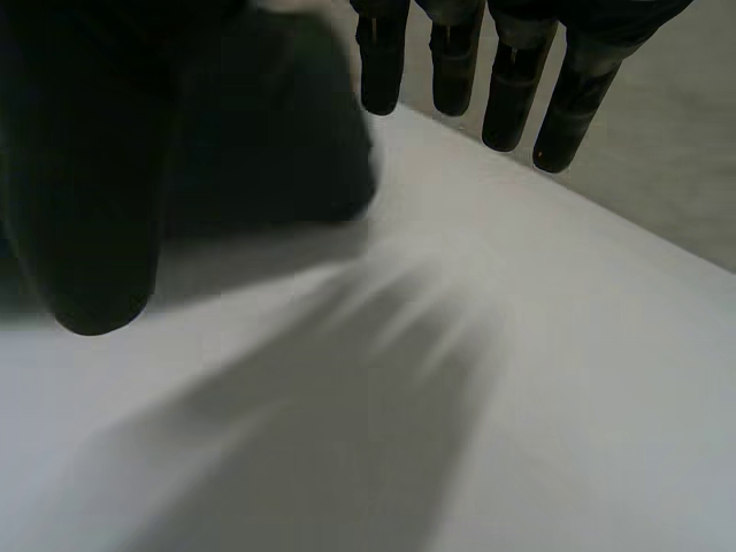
**how far is the point at (619, 450) from the point at (478, 472) in real life
A. 508 mm
B. 254 mm
C. 127 mm**
C

**what depth is the point at (630, 260) at
A. 308 mm
B. 548 mm**
B

**Which sits further from the lens, the point at (597, 285) or the point at (683, 254)?
A. the point at (683, 254)
B. the point at (597, 285)**
A

**What's the camera's distance to the point at (619, 450)?
A. 775 mm
B. 350 mm
C. 521 mm
D. 235 mm**
B

**I'm wondering how far the point at (630, 260) is from the point at (469, 380).
A. 321 mm
B. 82 mm
C. 41 mm
D. 162 mm**
A

**How far away does the point at (478, 472) sit from the point where this was shot?
A. 213 mm
B. 309 mm**
B

